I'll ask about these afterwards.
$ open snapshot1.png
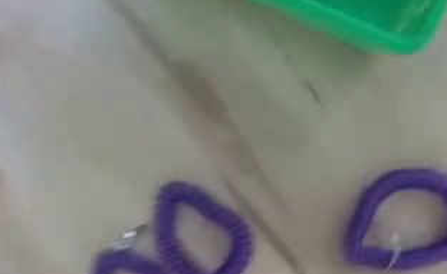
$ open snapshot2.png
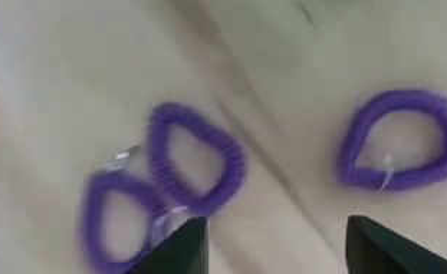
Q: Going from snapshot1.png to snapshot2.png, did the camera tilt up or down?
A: down
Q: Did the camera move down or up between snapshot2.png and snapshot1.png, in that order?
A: up
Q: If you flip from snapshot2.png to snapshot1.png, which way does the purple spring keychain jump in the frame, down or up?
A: down
